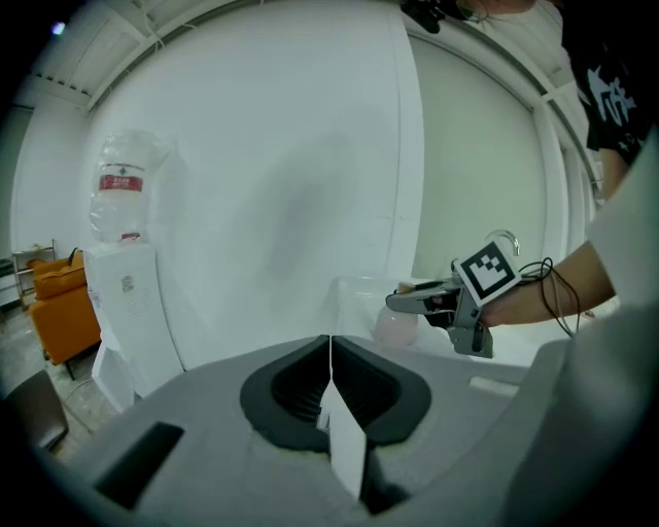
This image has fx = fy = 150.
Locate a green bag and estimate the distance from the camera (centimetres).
This image doesn't seem to have a green bag in it.
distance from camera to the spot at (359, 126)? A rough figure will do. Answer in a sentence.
I'd estimate 41 cm.
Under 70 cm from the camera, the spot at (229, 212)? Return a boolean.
true
